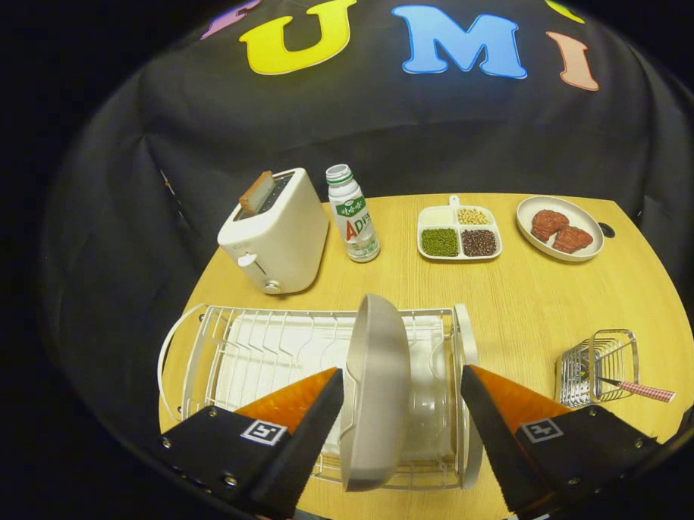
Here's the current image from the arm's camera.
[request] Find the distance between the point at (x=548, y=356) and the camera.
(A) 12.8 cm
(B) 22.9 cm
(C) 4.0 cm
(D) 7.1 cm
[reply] (B) 22.9 cm
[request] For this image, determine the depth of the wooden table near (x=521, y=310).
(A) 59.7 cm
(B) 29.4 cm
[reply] (B) 29.4 cm
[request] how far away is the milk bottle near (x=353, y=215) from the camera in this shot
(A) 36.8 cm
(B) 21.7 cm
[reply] (A) 36.8 cm
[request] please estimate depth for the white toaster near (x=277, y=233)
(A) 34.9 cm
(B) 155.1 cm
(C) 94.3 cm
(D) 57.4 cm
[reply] (A) 34.9 cm
